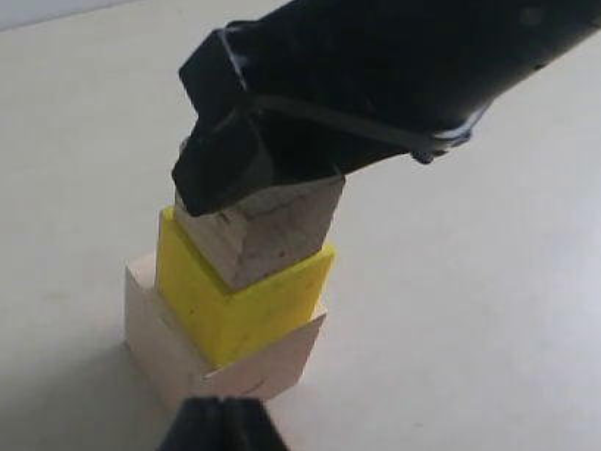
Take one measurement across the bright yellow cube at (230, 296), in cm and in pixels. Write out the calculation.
Actual span ≈ 8.0 cm
Edges: (158, 279), (310, 316)
Apparent span = √((310 − 158)² + (316 − 279)²) = 156 px
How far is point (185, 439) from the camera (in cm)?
9.9
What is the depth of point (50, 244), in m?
0.492
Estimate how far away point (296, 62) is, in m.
0.230
